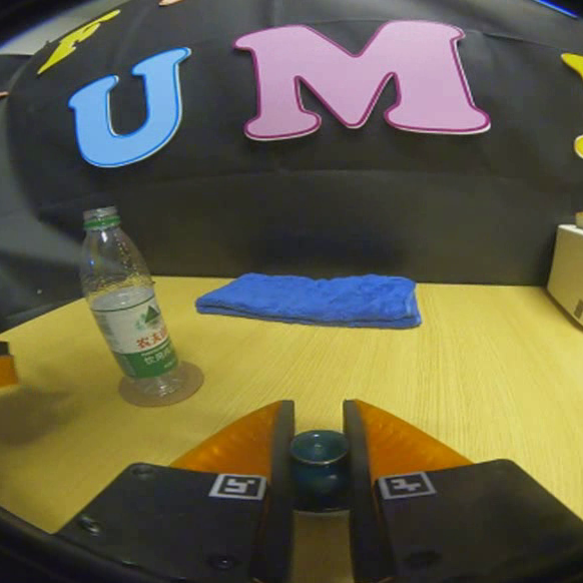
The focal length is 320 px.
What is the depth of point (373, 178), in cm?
46.8
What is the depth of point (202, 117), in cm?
45.6
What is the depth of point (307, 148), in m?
0.461
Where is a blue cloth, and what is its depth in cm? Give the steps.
Pixel: (366, 302)
Edge pixels: (201, 296), (416, 302)
Apparent size = sqrt((416 - 201)^2 + (302 - 296)^2) = 215 px
True size: about 32.3 cm
Depth = focal length * true size / apparent size = 320 * 32.3 / 215 = 48.1 cm
